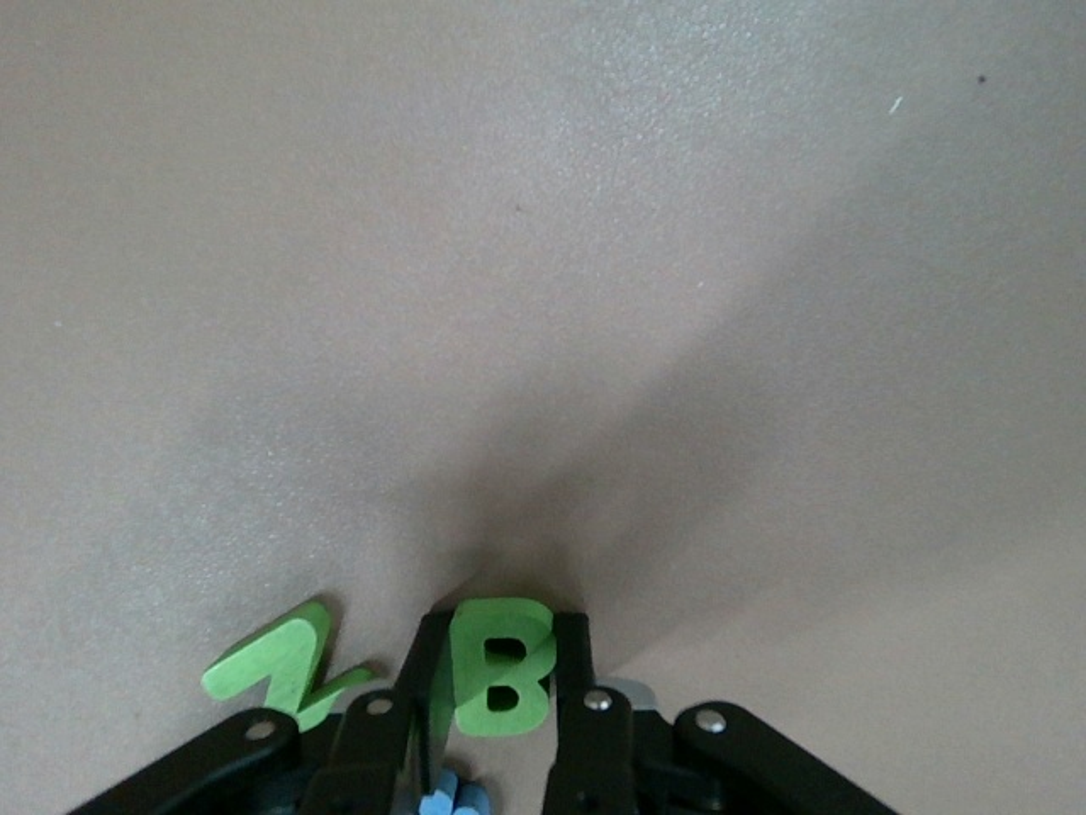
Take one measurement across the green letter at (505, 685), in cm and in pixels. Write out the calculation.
Physical size: about 3.2 cm
Edge pixels: (500, 600), (508, 733)
Apparent size = sqrt((508 - 500)^2 + (733 - 600)^2) = 133 px
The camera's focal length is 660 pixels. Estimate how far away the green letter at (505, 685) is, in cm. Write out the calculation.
Distance from the camera = focal length * physical size / apparent size = 660 * 3.2 / 133 = 15.9 cm
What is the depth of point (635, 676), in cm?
15.8
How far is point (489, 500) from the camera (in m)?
0.15
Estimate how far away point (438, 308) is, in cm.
14.4
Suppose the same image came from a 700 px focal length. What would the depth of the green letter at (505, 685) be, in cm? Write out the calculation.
Distance from the camera = focal length * physical size / apparent size = 700 * 3.2 / 133 = 16.8 cm
